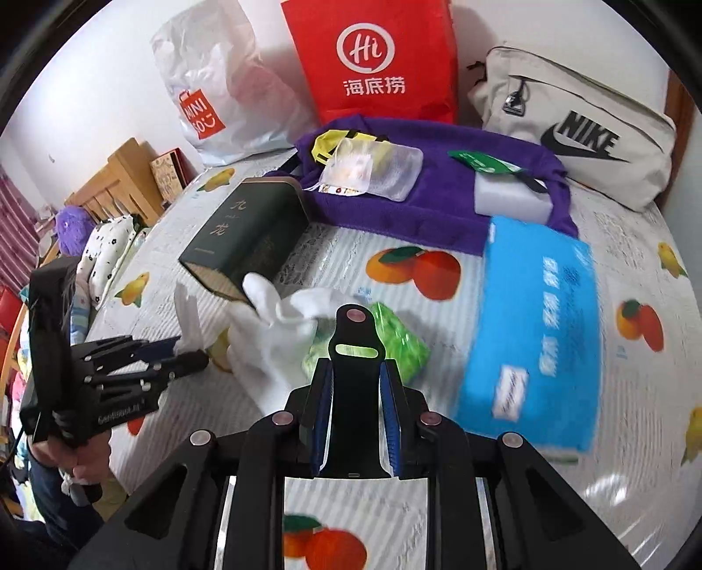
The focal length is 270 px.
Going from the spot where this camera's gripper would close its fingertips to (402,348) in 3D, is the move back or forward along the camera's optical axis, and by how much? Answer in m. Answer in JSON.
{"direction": "forward", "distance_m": 0.046}

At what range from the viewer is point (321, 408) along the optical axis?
0.268ft

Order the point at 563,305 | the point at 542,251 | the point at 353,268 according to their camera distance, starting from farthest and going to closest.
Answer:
1. the point at 353,268
2. the point at 542,251
3. the point at 563,305

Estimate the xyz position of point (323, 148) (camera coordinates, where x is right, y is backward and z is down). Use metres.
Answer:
(-0.045, -0.317, -0.199)

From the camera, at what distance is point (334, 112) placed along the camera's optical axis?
14.65 inches

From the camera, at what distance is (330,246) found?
10.41 inches

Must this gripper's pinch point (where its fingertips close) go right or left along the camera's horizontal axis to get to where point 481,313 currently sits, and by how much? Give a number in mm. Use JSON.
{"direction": "right", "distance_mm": 69}

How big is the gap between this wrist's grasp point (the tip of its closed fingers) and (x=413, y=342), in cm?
6.1

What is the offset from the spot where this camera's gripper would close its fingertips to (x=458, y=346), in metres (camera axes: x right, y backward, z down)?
(0.075, -0.060, -0.001)

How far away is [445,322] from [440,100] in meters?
0.314

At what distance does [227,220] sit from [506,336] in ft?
0.783

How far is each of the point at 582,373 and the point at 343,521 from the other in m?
0.172

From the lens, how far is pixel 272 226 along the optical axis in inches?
9.00

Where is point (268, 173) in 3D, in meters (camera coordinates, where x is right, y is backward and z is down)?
(-0.110, -0.298, -0.155)

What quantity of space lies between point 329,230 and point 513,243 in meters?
0.182

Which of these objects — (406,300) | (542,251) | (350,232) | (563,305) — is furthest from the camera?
(350,232)

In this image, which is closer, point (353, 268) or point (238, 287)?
point (238, 287)

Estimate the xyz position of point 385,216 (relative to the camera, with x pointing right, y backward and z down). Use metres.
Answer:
(0.026, -0.237, -0.075)

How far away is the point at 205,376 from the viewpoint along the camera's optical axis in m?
0.209

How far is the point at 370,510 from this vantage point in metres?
0.136

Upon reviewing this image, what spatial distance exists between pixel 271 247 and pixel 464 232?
0.561ft

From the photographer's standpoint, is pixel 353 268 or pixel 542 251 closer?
pixel 542 251

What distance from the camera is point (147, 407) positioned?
0.124 metres

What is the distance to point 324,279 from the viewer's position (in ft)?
0.802

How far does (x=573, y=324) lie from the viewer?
0.390ft

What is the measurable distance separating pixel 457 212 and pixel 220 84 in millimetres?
383
